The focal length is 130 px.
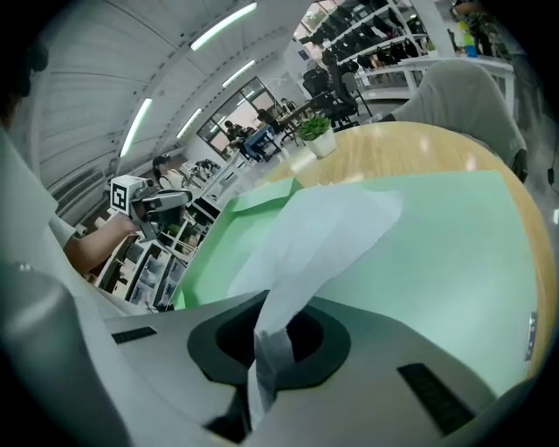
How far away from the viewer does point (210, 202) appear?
1454 millimetres

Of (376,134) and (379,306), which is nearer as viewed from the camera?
(379,306)

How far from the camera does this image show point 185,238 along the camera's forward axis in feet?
8.447

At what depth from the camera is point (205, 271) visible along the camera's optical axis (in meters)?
0.291

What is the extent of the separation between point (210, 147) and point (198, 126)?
1.056 metres

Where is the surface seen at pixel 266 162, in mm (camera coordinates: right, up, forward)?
(-273, 1621, 3272)

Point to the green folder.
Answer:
(437, 253)

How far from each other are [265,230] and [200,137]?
6.563 meters

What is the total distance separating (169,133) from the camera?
2927 millimetres

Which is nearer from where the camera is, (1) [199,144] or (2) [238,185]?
(2) [238,185]

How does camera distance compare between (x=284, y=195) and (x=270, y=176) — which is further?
(x=270, y=176)

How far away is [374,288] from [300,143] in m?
3.042

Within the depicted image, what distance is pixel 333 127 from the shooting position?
5.047ft

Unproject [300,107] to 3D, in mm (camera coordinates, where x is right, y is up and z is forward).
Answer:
(364, 1874, 1699)

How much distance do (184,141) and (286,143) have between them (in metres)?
4.573

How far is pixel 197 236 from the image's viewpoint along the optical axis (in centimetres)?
281.0

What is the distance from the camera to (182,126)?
3.127 metres

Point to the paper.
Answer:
(325,229)

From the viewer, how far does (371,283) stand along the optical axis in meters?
0.093
